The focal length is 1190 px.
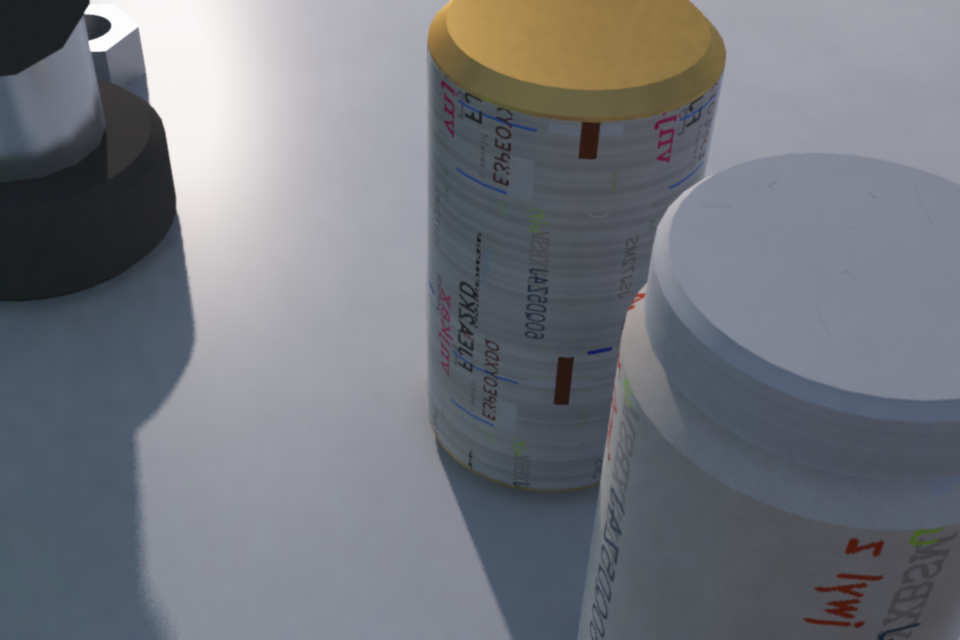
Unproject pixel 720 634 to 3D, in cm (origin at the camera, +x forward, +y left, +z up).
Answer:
(18.4, -3.7, -4.9)

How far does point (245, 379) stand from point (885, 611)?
219 mm

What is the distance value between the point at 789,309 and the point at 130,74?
1.210ft

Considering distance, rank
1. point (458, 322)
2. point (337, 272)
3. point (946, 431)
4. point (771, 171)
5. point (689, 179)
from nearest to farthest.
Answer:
point (946, 431), point (771, 171), point (689, 179), point (458, 322), point (337, 272)

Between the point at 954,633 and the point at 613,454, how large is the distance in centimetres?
6.1

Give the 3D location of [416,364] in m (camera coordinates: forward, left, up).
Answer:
(0.356, 0.019, -0.013)

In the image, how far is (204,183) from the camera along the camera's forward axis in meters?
0.423

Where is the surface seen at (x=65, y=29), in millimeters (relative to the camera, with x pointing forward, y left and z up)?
(323, 112, 79)

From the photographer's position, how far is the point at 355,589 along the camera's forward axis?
294mm

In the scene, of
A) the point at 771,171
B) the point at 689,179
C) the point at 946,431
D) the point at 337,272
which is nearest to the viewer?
the point at 946,431

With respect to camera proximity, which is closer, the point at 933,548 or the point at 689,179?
the point at 933,548

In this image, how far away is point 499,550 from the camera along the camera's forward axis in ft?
0.999

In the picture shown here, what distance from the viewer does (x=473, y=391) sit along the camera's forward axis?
300 millimetres

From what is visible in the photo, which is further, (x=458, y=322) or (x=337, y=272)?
(x=337, y=272)

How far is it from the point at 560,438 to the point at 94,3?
0.338 meters

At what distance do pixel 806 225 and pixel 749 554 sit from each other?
49mm

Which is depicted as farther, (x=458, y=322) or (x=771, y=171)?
(x=458, y=322)

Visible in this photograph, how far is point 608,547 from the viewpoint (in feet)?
0.666

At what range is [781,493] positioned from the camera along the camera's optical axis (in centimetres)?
16.3

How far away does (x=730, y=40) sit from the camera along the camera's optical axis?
0.517m

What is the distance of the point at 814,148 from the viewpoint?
453 mm

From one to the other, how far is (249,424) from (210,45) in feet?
0.733

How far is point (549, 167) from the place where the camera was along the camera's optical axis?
0.248m
